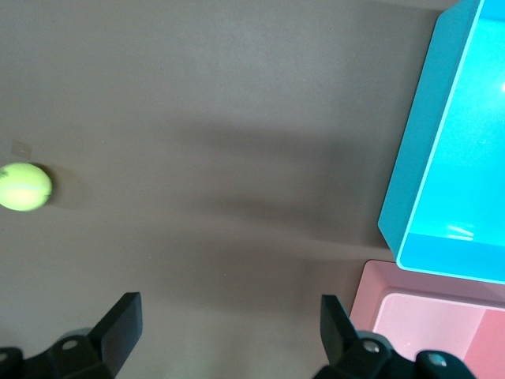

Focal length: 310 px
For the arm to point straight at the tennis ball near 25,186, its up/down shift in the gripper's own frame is 3.5 cm up.
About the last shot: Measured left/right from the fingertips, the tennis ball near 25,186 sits 30.8 cm to the left.
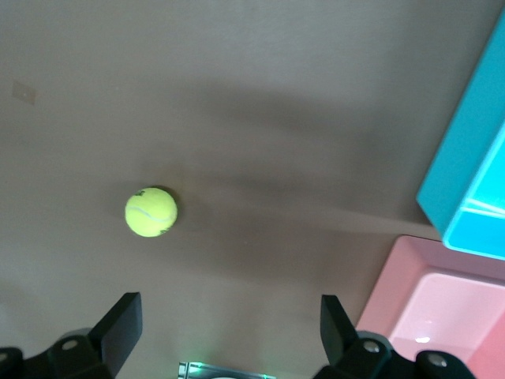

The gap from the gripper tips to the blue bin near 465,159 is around 31.2 cm.
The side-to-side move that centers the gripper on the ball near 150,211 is 12.4 cm to the left.
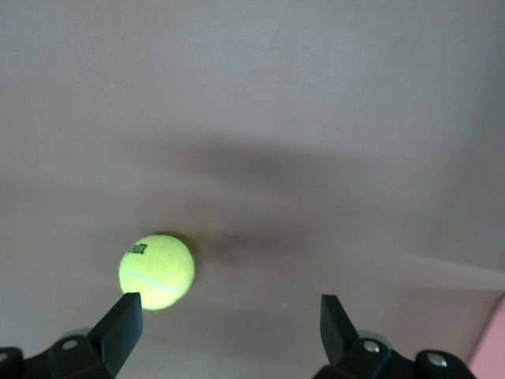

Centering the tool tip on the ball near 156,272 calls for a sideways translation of 7.2 cm to the left.
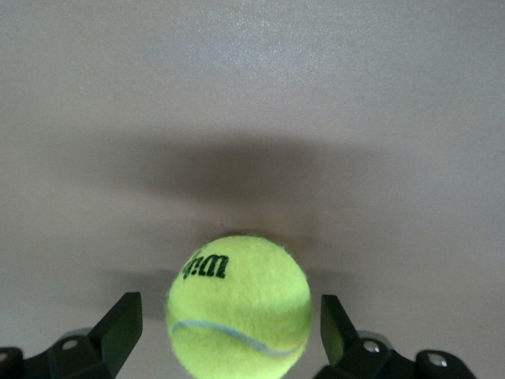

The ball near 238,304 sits 5.1 cm from the gripper's fingertips.
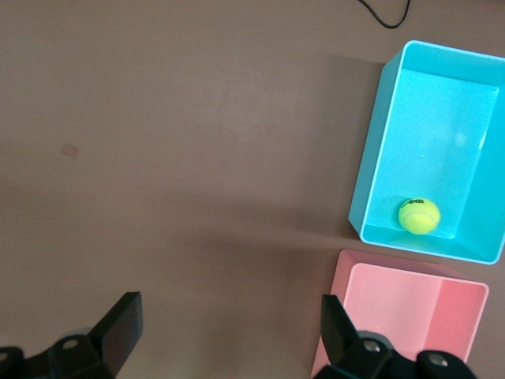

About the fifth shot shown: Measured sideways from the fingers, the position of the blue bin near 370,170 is 20.9 cm to the right.
